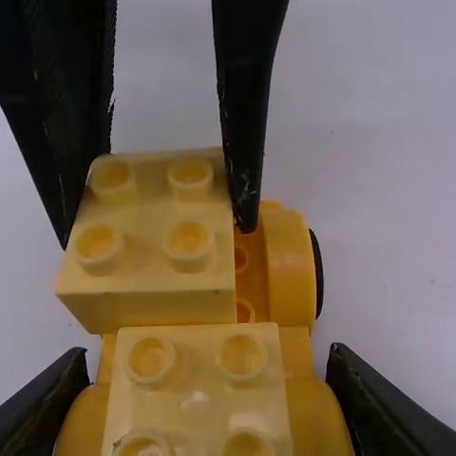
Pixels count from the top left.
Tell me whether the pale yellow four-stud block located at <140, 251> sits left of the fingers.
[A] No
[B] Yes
[B] Yes
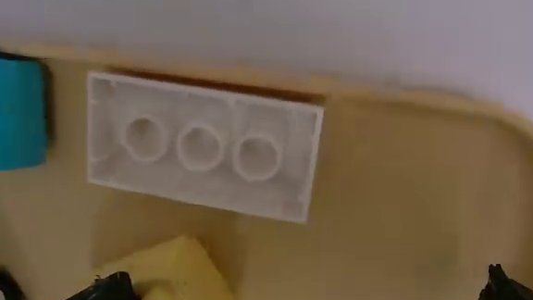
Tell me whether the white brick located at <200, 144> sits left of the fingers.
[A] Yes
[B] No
[A] Yes
